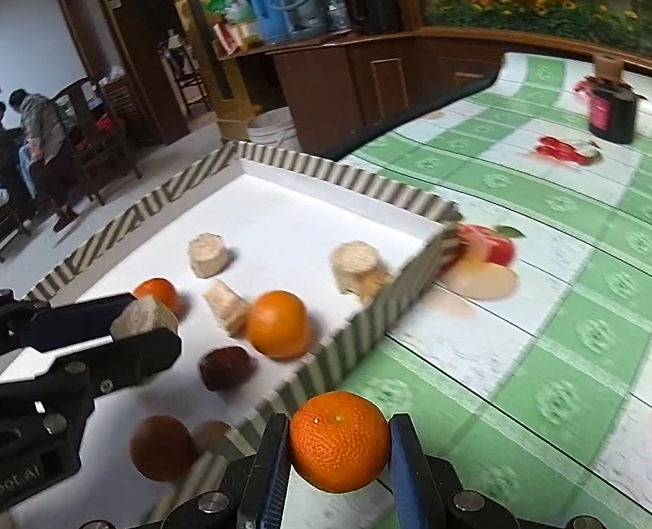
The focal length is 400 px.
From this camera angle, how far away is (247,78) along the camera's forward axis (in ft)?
6.174

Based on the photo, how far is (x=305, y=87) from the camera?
4.975 ft

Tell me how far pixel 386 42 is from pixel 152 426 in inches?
55.52

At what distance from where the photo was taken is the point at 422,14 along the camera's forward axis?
3.822 ft

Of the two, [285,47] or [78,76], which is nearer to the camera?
[285,47]

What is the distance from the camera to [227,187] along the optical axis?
35.6cm

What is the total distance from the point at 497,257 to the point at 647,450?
0.482 feet

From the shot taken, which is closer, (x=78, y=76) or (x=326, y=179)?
(x=326, y=179)

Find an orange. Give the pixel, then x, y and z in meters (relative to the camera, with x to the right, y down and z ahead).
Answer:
[339,441], at (0.004, 0.048, 0.101)

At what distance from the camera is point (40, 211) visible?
2959 mm

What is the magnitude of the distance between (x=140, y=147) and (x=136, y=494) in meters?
3.982

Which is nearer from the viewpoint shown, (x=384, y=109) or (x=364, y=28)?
(x=364, y=28)

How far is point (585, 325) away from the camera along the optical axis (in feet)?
0.587

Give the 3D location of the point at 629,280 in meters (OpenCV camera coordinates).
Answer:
(0.186, 0.002, 0.193)

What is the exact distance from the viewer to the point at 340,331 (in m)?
0.169

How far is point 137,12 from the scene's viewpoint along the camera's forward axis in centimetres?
274.8

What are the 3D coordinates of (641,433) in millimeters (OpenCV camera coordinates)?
(144, 70, 126)

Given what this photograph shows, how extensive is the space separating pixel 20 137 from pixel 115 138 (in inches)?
39.76
